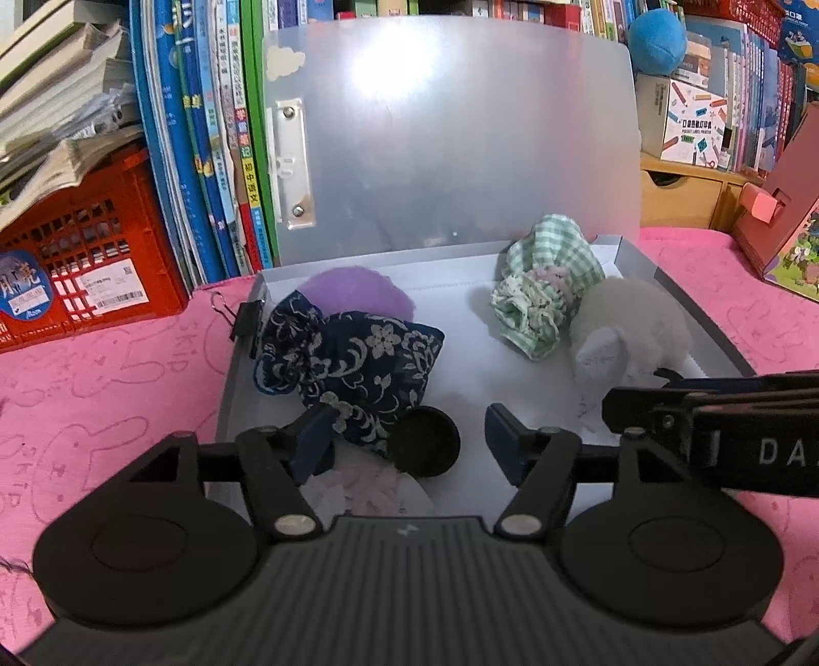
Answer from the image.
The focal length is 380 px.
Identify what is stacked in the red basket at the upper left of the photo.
It is a stack of books and papers.
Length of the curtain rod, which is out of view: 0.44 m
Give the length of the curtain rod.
0.44 m
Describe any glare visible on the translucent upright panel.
There is a bright patch of reflected light near the top of the panel.
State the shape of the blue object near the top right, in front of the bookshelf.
Round, like a ball
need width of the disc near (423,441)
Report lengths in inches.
roughly 1.3 inches
